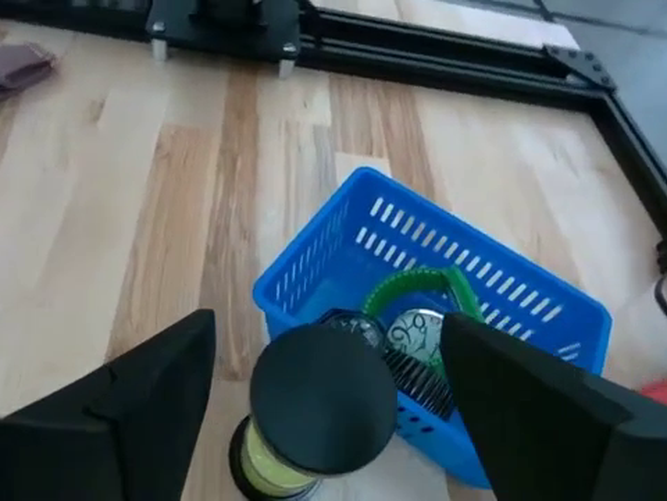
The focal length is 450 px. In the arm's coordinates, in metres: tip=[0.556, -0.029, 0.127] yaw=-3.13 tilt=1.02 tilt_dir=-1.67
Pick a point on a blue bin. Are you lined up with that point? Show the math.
Blue bin: at (380, 231)
Going straight down, the gripper lands at: (259, 461)
Gap right in the picture ≈ 0.065 m
Gap up in the picture ≈ 0.127 m
Picture right, in the arm's axes = (cos(yaw), sin(yaw)) = (cos(-3.13), sin(-3.13)) = (-1.000, -0.012)
Picture up, in the arm's axes = (-sin(yaw), cos(yaw)) = (0.012, -1.000)
Move = gap right × picture right + gap up × picture up = 0.065 × (-1.000, -0.012) + 0.127 × (0.012, -1.000) = (-0.063, -0.128) m
New position = tip + move = (0.556, -0.029) + (-0.063, -0.128) = (0.493, -0.157) m
Length of the move = √((-0.063)² + (-0.128)²) = 0.143 m
Lined up (within 0.02 m)? 0.143 ≥ 0.02, so no
